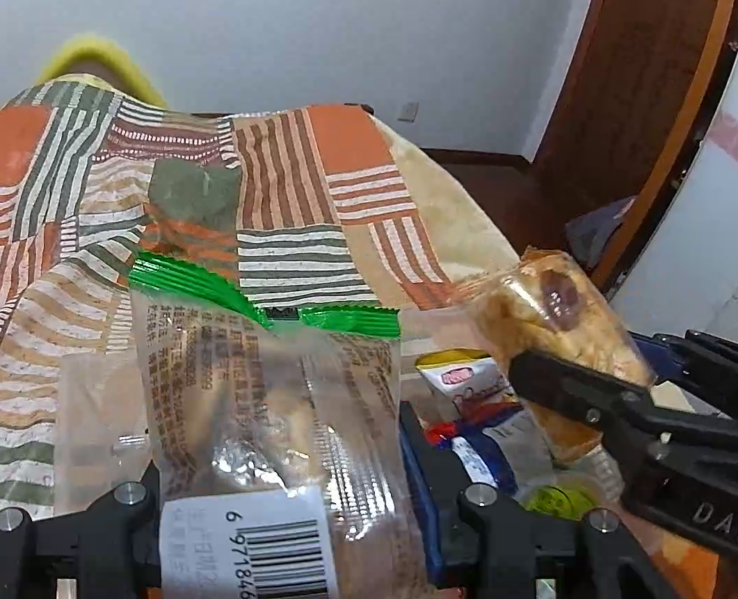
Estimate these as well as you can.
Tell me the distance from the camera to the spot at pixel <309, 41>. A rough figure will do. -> Around 1.3 m.
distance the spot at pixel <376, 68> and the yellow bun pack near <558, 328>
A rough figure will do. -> Around 1.7 m.
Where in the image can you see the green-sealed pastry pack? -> <266, 425>
